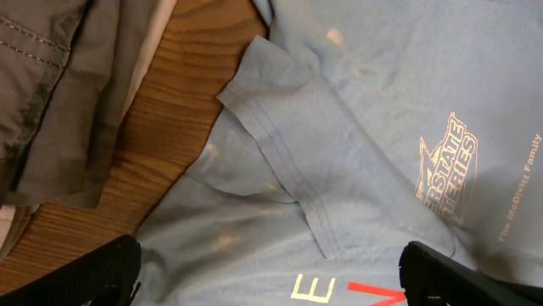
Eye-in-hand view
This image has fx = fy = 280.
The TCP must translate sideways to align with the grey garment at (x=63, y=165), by 9.9 cm left.
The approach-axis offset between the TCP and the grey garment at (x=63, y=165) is 4.4 cm.
